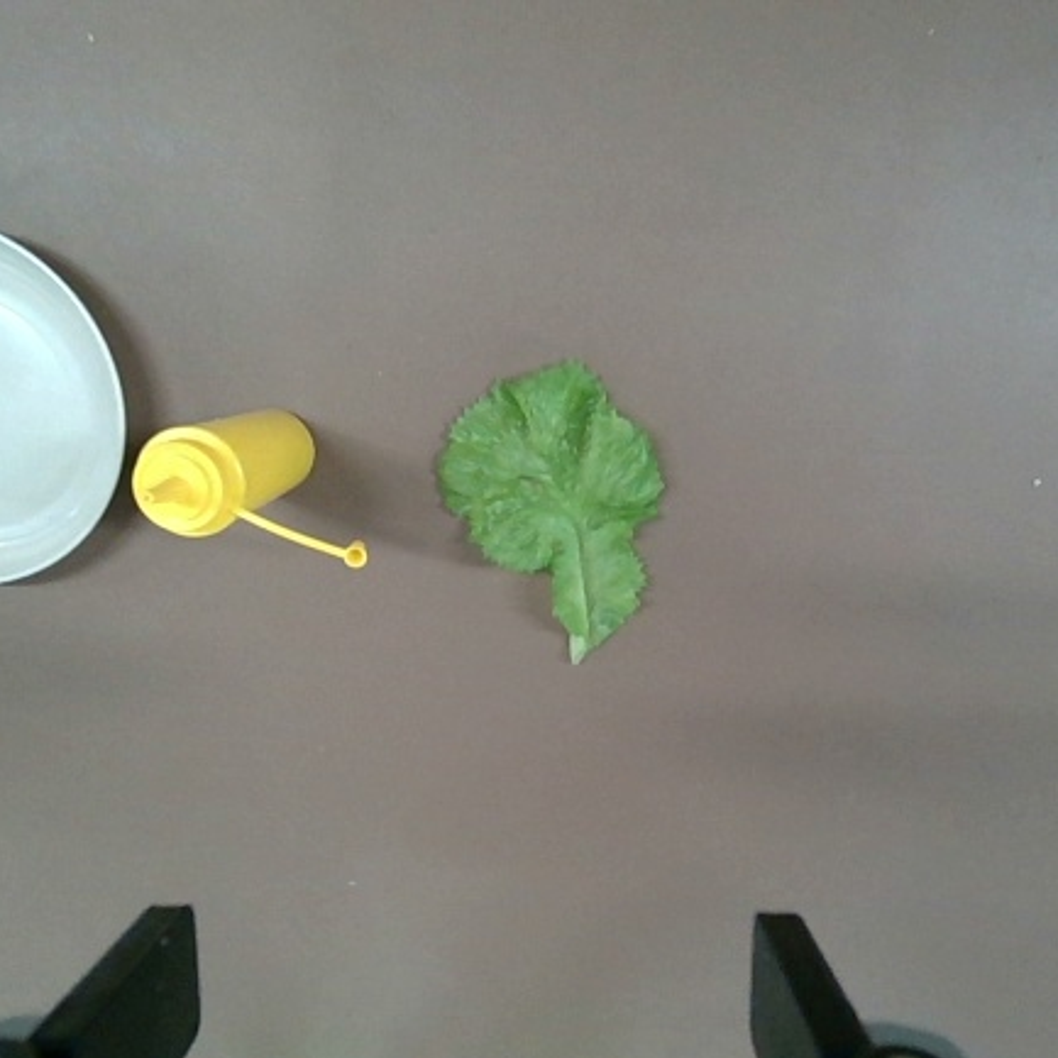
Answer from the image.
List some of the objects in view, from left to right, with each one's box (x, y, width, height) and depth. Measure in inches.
- yellow squeeze bottle: [132, 410, 237, 159]; 15.6 in
- green leaf: [437, 362, 228, 303]; 20.6 in

